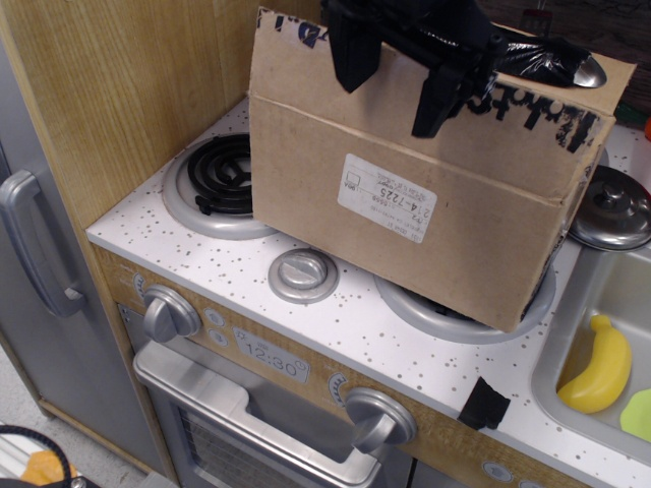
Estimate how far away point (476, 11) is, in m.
0.28
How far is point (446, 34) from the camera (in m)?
0.27
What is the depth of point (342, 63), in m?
0.33
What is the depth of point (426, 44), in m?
0.29
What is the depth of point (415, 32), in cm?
29.5
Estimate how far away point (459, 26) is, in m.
0.27
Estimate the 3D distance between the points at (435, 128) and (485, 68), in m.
0.04
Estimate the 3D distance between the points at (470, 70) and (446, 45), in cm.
1.9
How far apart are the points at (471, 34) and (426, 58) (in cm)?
2.9
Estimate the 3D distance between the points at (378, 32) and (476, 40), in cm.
5.6
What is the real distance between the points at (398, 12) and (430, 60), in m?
0.03
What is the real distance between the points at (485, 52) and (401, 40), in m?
0.05
